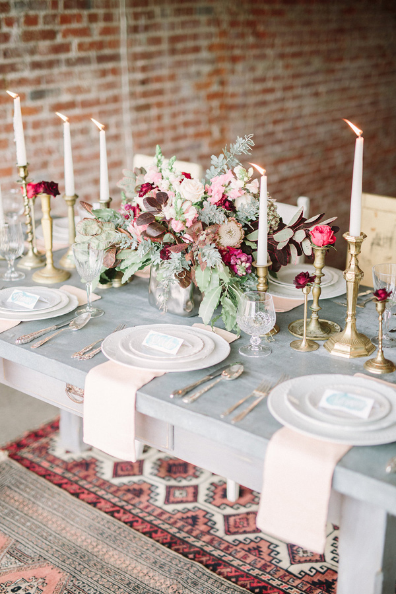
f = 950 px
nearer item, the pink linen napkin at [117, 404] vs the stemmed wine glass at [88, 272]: The pink linen napkin.
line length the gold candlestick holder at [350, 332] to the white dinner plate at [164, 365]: 0.4 m.
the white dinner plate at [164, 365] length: 0.3 m.
